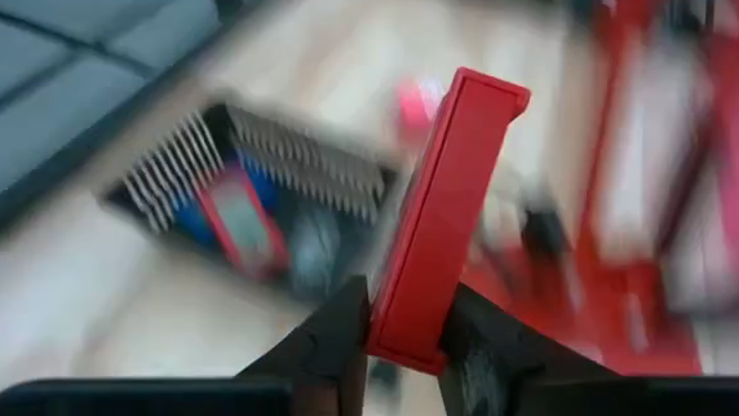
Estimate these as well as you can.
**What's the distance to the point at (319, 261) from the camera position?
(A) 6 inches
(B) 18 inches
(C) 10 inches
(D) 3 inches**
(C)

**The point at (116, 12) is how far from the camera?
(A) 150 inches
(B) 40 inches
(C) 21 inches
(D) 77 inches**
(D)

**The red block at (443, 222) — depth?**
3 inches.

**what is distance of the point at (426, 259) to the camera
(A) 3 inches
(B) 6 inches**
(A)

